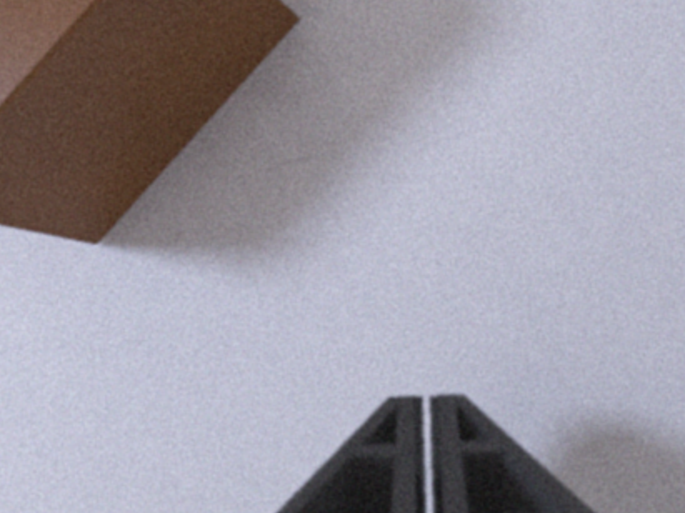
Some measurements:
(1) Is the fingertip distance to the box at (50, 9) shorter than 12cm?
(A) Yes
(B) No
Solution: (A) Yes
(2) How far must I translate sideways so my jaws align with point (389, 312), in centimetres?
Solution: 0.7cm left
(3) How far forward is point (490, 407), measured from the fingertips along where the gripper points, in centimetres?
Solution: 1.5cm
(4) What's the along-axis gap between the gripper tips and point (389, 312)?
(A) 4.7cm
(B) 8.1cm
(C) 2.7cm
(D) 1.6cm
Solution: (C) 2.7cm
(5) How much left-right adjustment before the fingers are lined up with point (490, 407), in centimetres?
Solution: 1.1cm right
